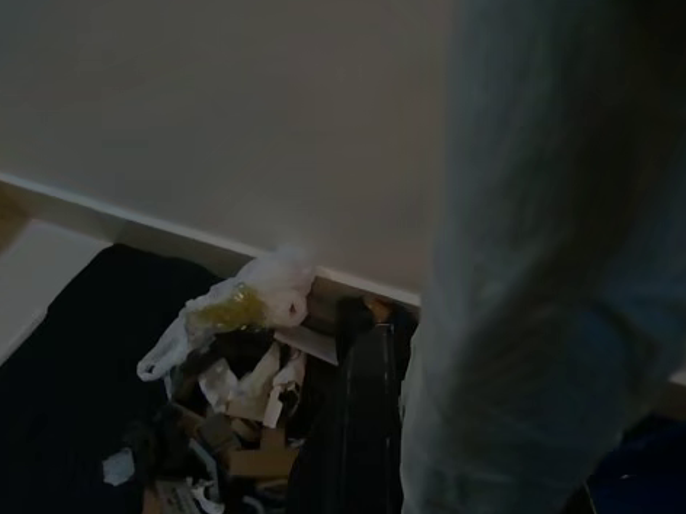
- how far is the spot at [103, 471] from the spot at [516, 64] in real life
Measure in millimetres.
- Approximately 855 millimetres.
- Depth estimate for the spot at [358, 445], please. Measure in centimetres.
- Depth: 6.9 centimetres.
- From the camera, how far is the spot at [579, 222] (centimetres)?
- I'd say 4.7 centimetres.
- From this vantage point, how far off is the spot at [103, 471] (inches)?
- The camera is 30.6 inches from the spot at [103, 471].
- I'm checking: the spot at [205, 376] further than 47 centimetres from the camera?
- yes
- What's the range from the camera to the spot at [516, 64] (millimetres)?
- I'd say 45 millimetres.
